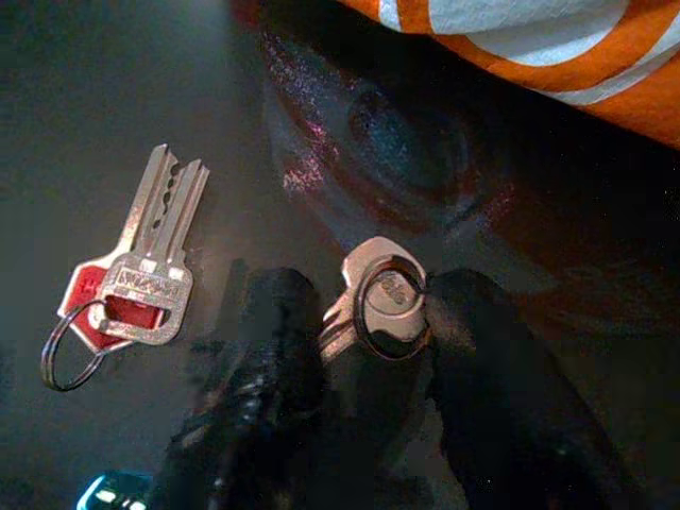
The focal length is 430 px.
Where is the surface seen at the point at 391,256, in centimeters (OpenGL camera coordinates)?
(1.4, -0.2, -11.0)

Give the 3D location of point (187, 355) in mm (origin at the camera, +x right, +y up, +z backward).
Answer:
(-40, -28, -115)

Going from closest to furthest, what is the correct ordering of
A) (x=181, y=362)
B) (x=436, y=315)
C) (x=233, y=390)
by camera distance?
(x=233, y=390), (x=436, y=315), (x=181, y=362)

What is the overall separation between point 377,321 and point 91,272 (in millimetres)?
73

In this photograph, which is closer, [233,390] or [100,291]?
[233,390]

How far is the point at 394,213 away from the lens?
0.133m

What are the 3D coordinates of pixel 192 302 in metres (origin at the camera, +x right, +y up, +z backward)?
(-0.040, -0.014, -0.118)

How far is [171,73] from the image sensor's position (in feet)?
0.442

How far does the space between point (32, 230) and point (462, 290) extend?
0.372 ft

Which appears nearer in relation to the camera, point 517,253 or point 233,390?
point 233,390

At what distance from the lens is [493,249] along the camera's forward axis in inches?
5.36

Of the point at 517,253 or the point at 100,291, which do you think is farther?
the point at 517,253

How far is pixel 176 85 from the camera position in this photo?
134mm

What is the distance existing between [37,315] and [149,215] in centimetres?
3.8

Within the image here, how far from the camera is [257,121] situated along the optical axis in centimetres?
13.7

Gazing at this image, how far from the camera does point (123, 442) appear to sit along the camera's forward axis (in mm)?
108

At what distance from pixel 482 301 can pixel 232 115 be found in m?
0.096

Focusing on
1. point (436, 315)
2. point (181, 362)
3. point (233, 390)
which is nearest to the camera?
point (233, 390)

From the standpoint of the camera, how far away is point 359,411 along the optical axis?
0.357 ft

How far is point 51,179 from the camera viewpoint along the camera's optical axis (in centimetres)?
12.1

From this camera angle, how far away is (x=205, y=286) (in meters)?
0.119

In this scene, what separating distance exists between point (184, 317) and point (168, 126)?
5.9cm

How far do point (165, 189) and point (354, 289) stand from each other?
0.199 feet
